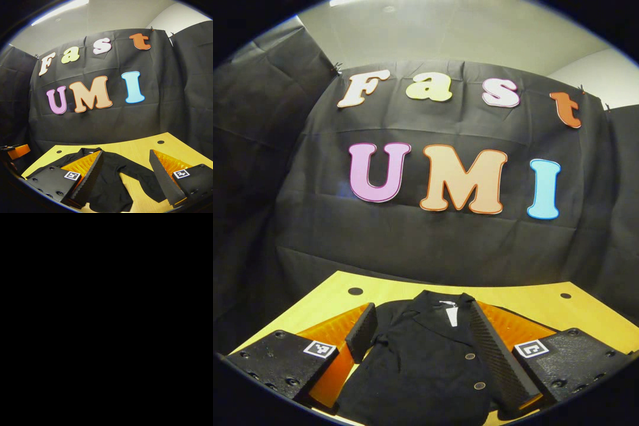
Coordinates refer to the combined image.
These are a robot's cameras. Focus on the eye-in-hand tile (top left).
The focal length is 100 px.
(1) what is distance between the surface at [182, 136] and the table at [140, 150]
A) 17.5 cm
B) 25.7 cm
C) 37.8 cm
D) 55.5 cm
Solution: D
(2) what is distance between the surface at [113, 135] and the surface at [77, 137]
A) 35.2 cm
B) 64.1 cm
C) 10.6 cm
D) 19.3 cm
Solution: A
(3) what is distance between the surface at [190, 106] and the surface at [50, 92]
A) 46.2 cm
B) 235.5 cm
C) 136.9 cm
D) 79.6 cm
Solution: C
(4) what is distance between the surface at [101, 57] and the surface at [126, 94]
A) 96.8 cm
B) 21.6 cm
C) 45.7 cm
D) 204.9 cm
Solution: C
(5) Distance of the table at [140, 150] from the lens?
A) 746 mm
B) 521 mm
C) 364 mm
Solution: B
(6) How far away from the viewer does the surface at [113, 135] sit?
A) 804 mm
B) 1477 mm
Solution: A
